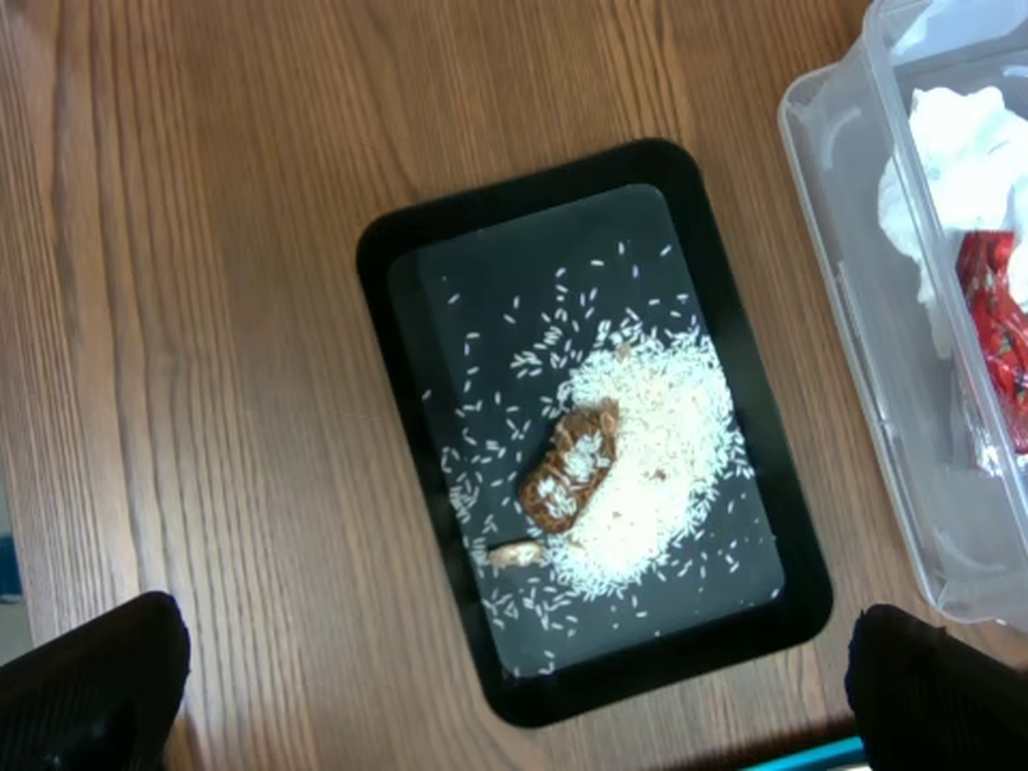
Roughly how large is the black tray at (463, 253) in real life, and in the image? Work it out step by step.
Actual span ~ 28.7 cm
Edge pixels: (516, 180), (670, 682)
Apparent span = sqrt((670 - 516)**2 + (682 - 180)**2) = 525 px
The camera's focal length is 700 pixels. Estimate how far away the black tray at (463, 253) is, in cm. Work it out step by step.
Depth = focal length * actual span / apparent span = 700 * 28.7 / 525 = 38.3 cm
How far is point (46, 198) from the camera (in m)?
0.396
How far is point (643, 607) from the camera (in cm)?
38.8
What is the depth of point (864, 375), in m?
0.397
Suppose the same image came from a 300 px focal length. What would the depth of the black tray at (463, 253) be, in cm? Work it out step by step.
Depth = focal length * actual span / apparent span = 300 * 28.7 / 525 = 16.4 cm
